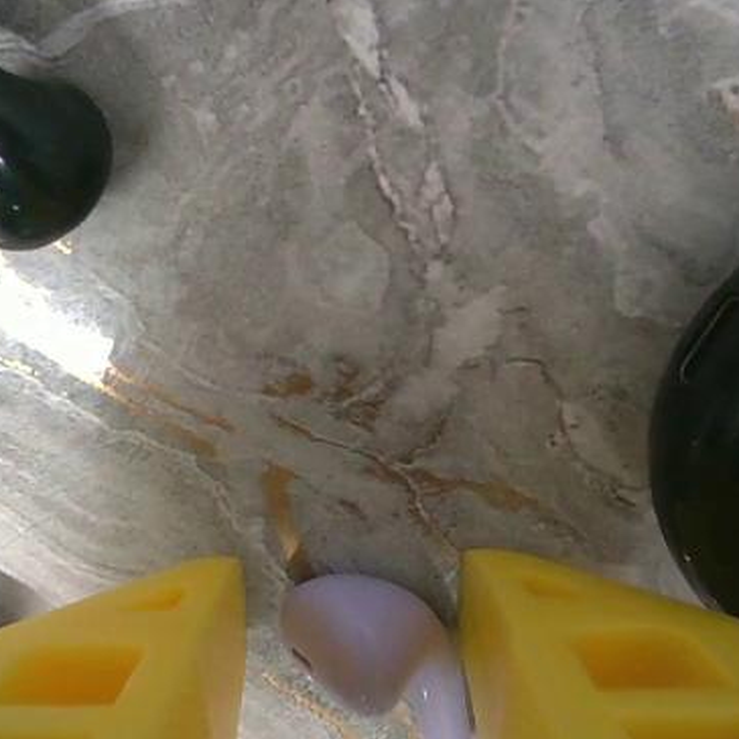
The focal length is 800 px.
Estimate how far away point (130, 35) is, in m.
0.074
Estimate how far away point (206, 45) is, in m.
0.074
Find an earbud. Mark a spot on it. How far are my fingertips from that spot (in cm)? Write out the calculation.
Where the fingertips would meet: at (354, 587), depth ≈ 9.3 cm
Earbud: at (364, 636), depth ≈ 8.6 cm
Forward = object depth - fingertip depth = 8.6 - 9.3 = -0.7 cm
Right of the fingertips ≈ 0.1 cm
Down from the fingertips ≈ 0.3 cm
Total distance = sqrt(forward^2 + right^2 + down^2) = sqrt((-0.7)^2 + 0.1^2 + 0.3^2) = 0.8 cm
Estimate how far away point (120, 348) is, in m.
0.085
